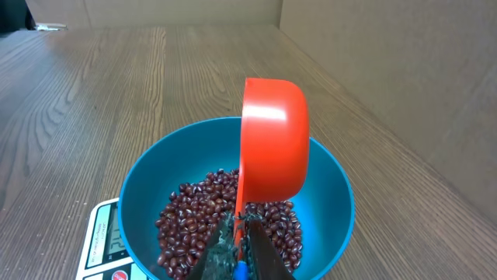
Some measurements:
the scoop width across:
2.9 centimetres.
Euclidean distance the scale near (106, 261) to the scoop near (275, 116):
21.6 centimetres.
the scoop overall length:
5.4 centimetres.
farther object (the blue bowl | the scoop):
The blue bowl.
